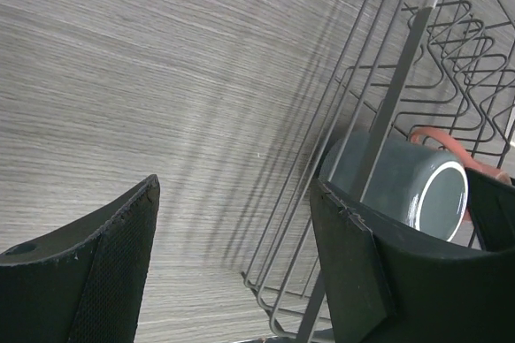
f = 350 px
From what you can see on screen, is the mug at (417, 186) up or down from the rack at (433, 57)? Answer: Down
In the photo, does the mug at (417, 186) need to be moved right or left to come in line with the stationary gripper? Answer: Left
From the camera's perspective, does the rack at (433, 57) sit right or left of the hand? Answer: Right
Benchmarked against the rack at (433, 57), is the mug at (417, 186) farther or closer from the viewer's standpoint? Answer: Closer
